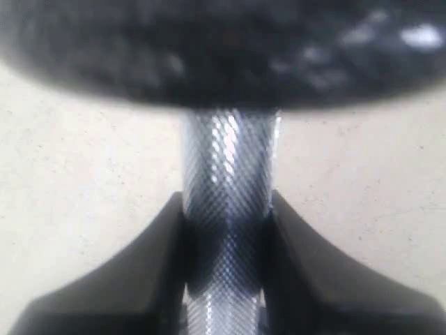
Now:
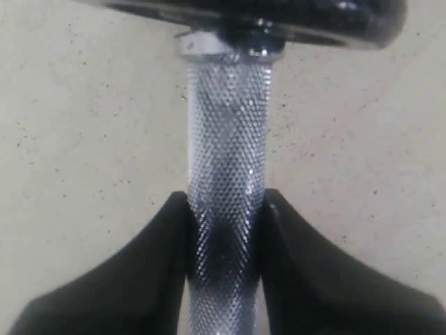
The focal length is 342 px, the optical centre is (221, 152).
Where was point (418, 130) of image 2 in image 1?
[377, 182]
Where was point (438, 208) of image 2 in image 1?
[416, 240]
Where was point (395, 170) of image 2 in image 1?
[370, 216]
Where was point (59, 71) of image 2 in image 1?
[105, 194]
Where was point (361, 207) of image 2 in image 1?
[353, 252]
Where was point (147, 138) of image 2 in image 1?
hidden
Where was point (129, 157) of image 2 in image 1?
hidden
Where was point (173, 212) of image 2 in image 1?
on the gripper
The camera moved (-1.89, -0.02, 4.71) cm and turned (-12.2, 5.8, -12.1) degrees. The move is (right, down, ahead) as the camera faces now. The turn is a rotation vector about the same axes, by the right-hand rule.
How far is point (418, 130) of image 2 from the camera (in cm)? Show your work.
In image 1: (377, 182)
Lens distortion: small
With the camera's turn undone = (377, 182) rotated by (12.2, -5.8, 12.1) degrees = (335, 137)
Parallax in x = 335 - 418 = -83 px
Pixels from centre = 335 - 221 = 114 px
Depth = (focal length * move right - pixels from centre * move ahead) / parallax = (342 * (-1.89) - 114 * 4.71) / (-83) = (-646.38 - 536.94) / (-83) = -1183.32 / (-83) = 14.3 cm
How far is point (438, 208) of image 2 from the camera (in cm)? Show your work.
In image 1: (416, 240)
Lens distortion: small
With the camera's turn undone = (416, 240) rotated by (12.2, -5.8, 12.1) degrees = (353, 195)
Parallax in x = 353 - 438 = -85 px
Pixels from centre = 353 - 221 = 132 px
Depth = (focal length * move right - pixels from centre * move ahead) / parallax = (342 * (-1.89) - 132 * 4.71) / (-85) = (-646.38 - 621.72) / (-85) = -1268.1 / (-85) = 14.9 cm
